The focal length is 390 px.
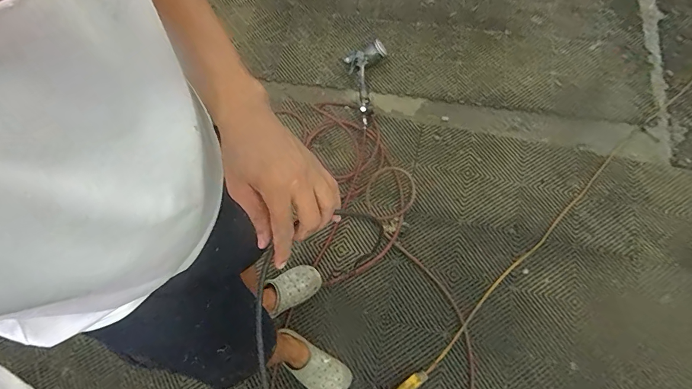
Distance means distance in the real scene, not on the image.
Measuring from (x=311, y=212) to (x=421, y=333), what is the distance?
104.1 centimetres

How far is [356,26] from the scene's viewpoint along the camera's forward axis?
1.77 meters

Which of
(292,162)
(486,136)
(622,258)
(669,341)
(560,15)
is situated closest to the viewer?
(292,162)

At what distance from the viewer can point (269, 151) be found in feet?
1.26

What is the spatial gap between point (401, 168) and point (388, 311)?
0.52 metres

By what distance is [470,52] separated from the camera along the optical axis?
1762 mm

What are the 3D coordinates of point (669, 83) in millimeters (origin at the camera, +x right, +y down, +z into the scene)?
(1362, -468, 1637)

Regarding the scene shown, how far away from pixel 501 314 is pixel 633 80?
3.748ft

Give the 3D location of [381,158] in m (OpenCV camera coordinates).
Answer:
(0.140, -0.140, 1.512)

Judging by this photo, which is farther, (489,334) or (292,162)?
(489,334)

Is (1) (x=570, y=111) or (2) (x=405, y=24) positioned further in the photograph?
(2) (x=405, y=24)

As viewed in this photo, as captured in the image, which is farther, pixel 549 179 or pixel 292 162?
pixel 549 179

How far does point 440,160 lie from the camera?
5.040 feet

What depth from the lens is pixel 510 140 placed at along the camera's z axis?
155.3 cm

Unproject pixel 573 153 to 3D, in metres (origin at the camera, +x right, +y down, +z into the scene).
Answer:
(0.866, -0.155, 1.480)

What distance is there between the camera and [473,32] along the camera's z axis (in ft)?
5.84

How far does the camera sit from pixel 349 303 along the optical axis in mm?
1357

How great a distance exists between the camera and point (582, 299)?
1.31 meters

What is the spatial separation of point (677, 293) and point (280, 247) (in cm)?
151.1

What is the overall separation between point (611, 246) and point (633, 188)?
24.3 cm

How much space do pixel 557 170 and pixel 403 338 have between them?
0.85 metres

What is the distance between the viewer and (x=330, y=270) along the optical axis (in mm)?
1406

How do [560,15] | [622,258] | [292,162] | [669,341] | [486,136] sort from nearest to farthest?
1. [292,162]
2. [669,341]
3. [622,258]
4. [486,136]
5. [560,15]
